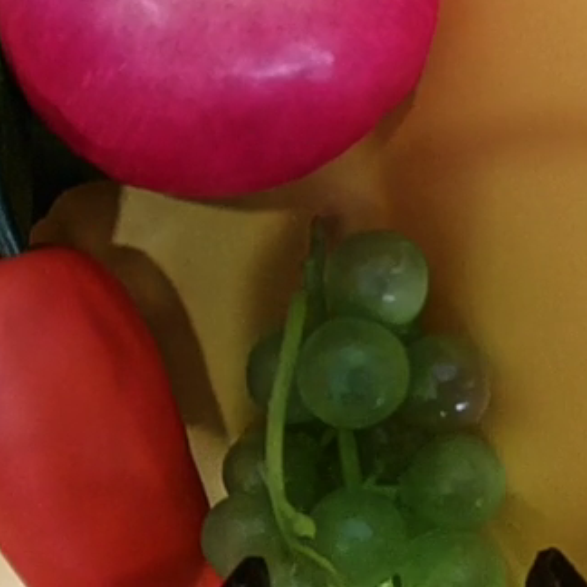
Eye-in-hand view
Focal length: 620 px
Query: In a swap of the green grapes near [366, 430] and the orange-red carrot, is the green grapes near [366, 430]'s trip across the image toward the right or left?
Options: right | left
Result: left
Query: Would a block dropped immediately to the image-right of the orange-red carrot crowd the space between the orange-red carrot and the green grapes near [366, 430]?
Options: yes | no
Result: yes
